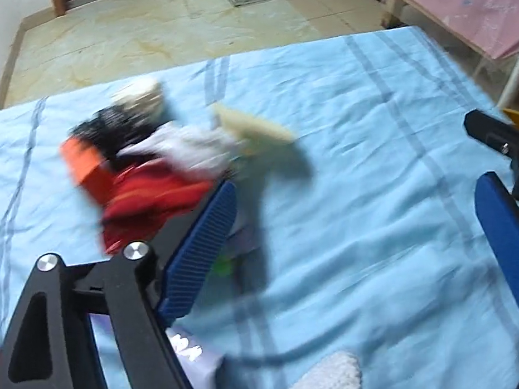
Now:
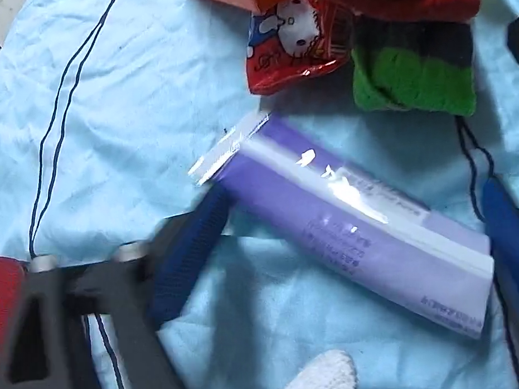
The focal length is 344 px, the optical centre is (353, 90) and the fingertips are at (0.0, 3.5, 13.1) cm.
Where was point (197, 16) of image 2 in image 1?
[76, 189]
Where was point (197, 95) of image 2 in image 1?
[79, 251]
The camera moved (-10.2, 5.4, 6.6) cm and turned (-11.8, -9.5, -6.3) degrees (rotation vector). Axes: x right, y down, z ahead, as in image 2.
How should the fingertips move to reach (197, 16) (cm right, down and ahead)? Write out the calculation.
In image 1: (76, 189)
Lens distortion: too large to triangulate
Depth by eye ≈ 18.2 cm
Right of the camera ≈ -9.1 cm
Down from the camera ≈ -4.3 cm
From the fingertips = (right, down, depth) − fingertips = (-9.1, -4.3, 18.2) − (0.0, 3.5, 13.1) = (-9.1, -7.8, 5.1) cm
Would the fingertips close on that exact spot? no
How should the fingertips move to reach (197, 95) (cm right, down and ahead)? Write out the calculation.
In image 1: (79, 251)
Lens distortion: too large to triangulate
Depth by eye ≈ 15.1 cm
Right of the camera ≈ -7.4 cm
Down from the camera ≈ 0.2 cm
From the fingertips = (right, down, depth) − fingertips = (-7.4, 0.2, 15.1) − (0.0, 3.5, 13.1) = (-7.4, -3.3, 2.0) cm
Would the fingertips close on that exact spot? no
